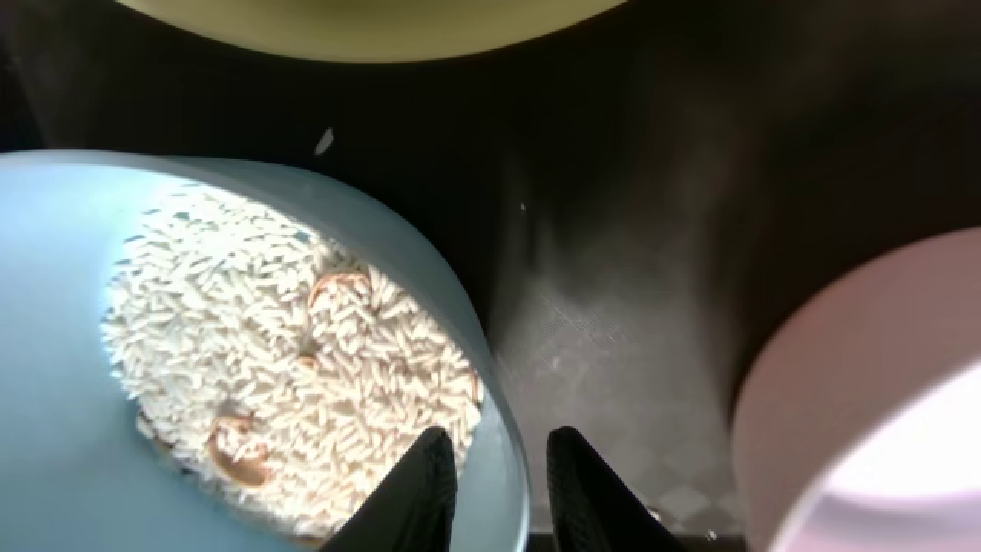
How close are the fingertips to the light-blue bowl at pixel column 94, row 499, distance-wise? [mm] Approximately 100mm.
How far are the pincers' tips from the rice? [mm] Approximately 57mm.
